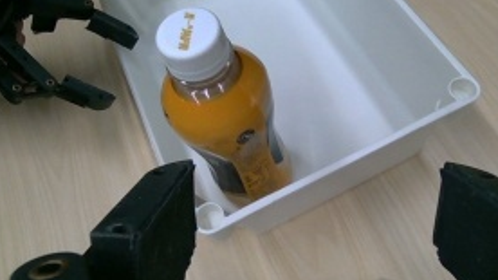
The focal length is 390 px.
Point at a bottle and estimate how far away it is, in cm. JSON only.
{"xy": [215, 89], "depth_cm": 18.5}
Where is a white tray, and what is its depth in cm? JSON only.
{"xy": [368, 80], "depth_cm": 34.1}
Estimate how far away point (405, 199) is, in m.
0.299
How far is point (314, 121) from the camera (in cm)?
33.3
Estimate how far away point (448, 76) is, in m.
0.258
